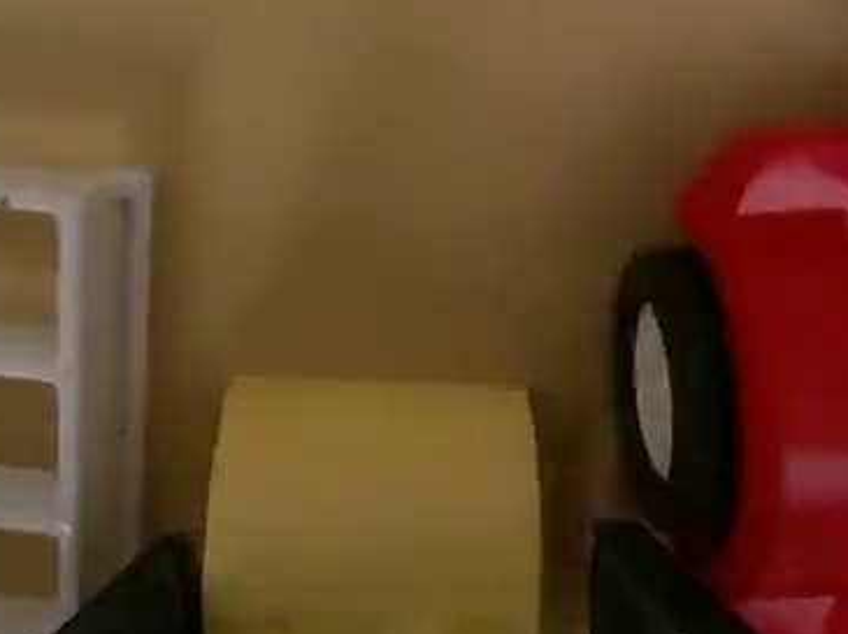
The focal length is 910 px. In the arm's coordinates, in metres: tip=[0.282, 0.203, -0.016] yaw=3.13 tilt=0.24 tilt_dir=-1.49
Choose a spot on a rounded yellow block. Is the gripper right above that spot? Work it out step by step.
Rounded yellow block: at (370, 484)
Going straight down, the gripper lands at: (400, 577)
Error right in the image ≈ -0.002 m
Error up in the image ≈ 0.015 m
Image right, in the arm's axes = (cos(yaw), sin(yaw)) = (cos(3.13), sin(3.13)) = (-1.000, 0.012)
Image up, in the arm's axes = (-sin(yaw), cos(yaw)) = (-0.012, -1.000)
Move = error right × image right + error up × image up = -0.002 × (-1.000, 0.012) + 0.015 × (-0.012, -1.000) = (0.002, -0.015) m
Goal = tip + move = (0.282, 0.203) + (0.002, -0.015) = (0.284, 0.188) m
Length of the move = √(0.002² + (-0.015)²) = 0.015 m
Lined up (within 0.02 m)? 0.015 < 0.02, so yes
